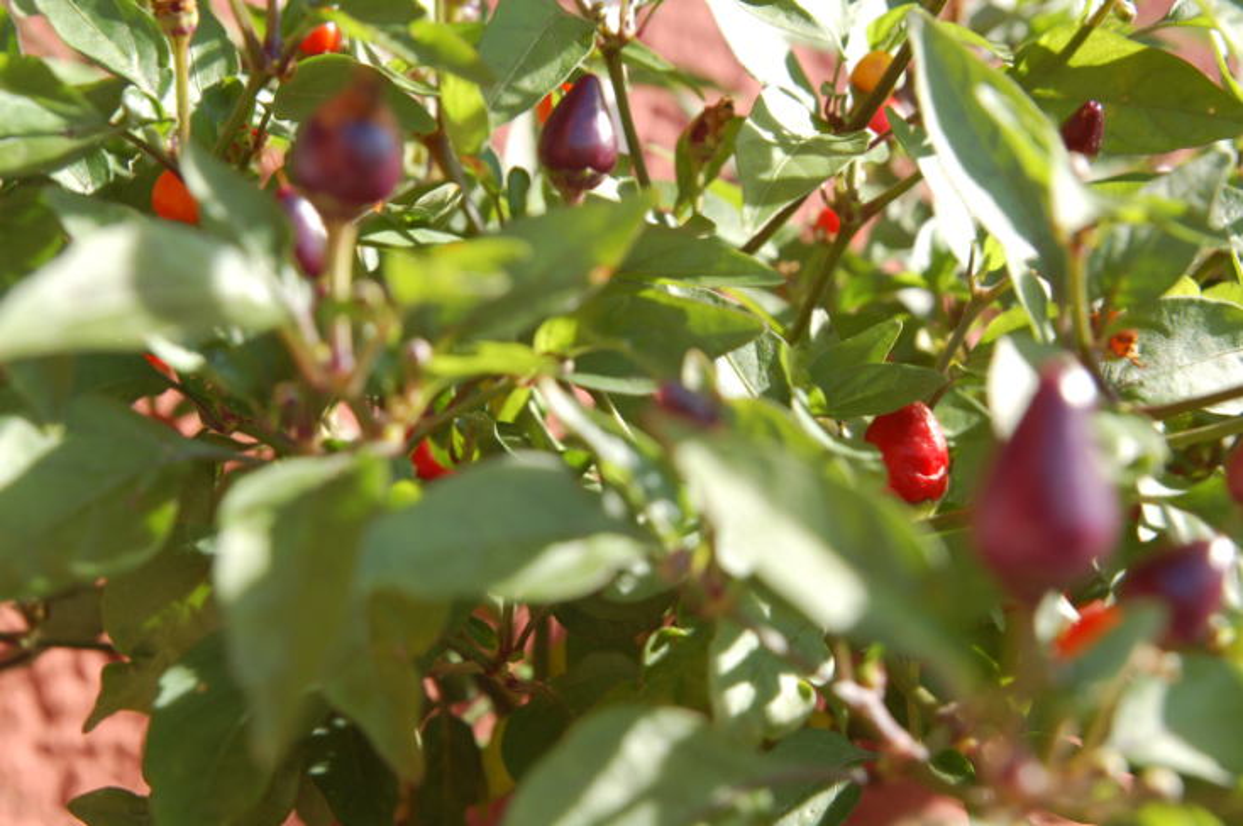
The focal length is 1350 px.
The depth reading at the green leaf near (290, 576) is 13.6 centimetres.
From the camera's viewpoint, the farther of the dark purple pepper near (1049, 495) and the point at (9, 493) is the point at (9, 493).
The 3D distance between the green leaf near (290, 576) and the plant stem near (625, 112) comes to 14.0 centimetres.
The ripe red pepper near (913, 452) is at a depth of 22.0 centimetres.
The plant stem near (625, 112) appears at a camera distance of 25.1 centimetres.
